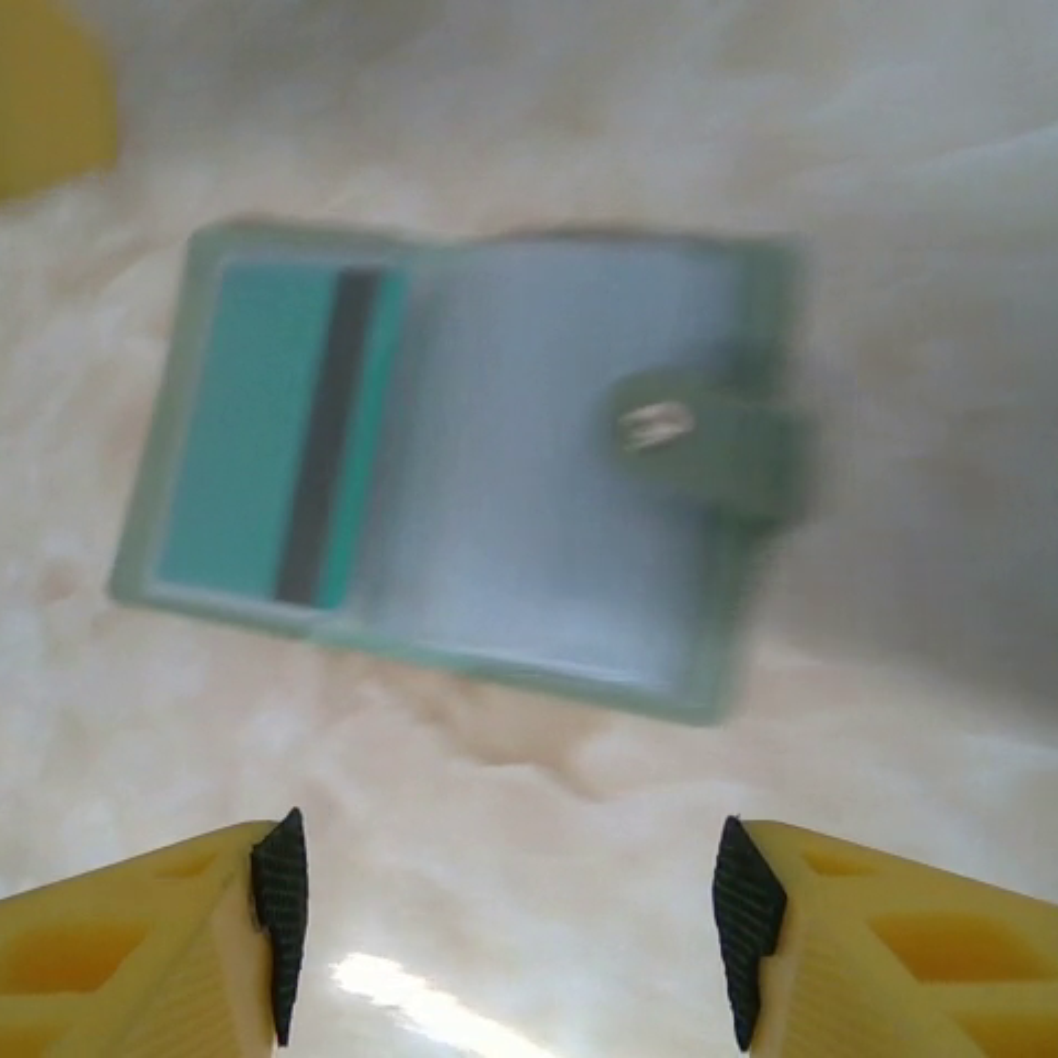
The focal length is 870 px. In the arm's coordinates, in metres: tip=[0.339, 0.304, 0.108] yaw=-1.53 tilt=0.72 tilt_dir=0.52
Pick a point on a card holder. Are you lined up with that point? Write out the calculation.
Card holder: at (512, 461)
Spot straight below the gripper: (679, 782)
Offset right in the picture ≈ -0.036 m
Offset up in the picture ≈ 0.073 m
Picture right, in the arm's axes = (cos(yaw), sin(yaw)) = (cos(-1.53), sin(-1.53)) = (0.041, -0.999)
Picture up, in the arm's axes = (-sin(yaw), cos(yaw)) = (0.999, 0.041)
Move = offset right × picture right + offset up × picture up = -0.036 × (0.041, -0.999) + 0.073 × (0.999, 0.041) = (0.071, 0.039) m
Goal = tip + move = (0.339, 0.304) + (0.071, 0.039) = (0.410, 0.343) m
Length of the move = √(0.071² + 0.039²) = 0.081 m
Lined up (within 0.02 m)? 0.081 ≥ 0.02, so no
